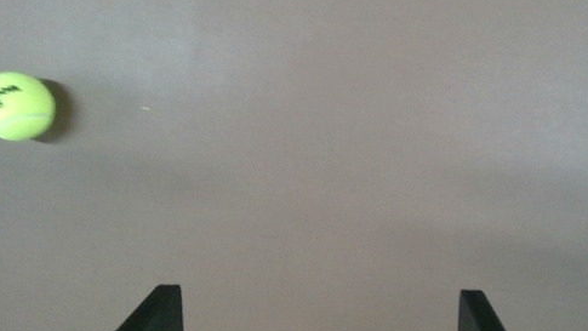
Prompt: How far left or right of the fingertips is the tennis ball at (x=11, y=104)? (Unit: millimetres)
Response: Left by 317 millimetres

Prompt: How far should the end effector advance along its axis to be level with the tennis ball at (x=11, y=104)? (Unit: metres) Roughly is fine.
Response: 0.29 metres

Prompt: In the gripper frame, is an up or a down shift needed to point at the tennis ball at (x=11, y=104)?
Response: Up

